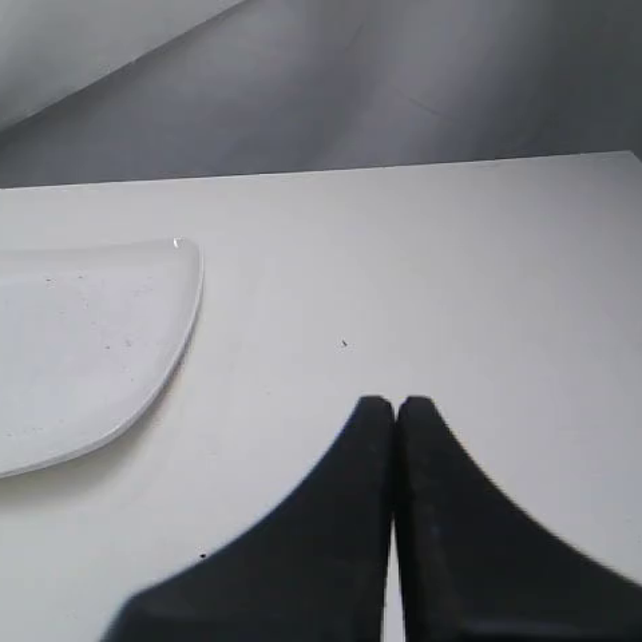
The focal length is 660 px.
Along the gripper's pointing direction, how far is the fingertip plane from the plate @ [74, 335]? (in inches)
Estimated 12.1 inches.

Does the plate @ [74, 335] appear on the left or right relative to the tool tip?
Left!

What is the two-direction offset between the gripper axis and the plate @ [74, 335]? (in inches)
Go 8.1 inches left and 4.2 inches down.

